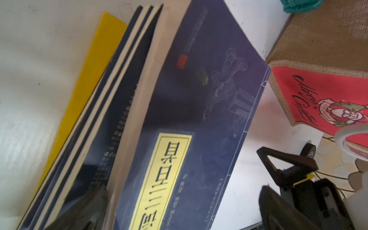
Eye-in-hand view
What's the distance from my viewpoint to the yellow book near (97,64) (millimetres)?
130 millimetres
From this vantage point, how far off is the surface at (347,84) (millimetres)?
216 millimetres
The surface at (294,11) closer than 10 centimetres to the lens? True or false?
False
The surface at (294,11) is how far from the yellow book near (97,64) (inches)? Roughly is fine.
12 inches
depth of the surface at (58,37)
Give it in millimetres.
120 millimetres
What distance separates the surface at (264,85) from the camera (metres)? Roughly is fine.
0.16 metres
